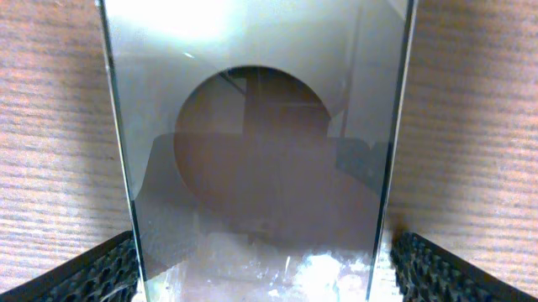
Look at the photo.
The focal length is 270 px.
- How should I move — left/right, up/down — so the gripper aims at the phone at (x=256, y=83)?
(1) 0.3cm left, 5.5cm up
(2) 0.3cm left, 5.5cm down
- (1)
- From the fingertips, how far forward (along the gripper axis) is the phone at (x=256, y=83)?
- 0.9cm
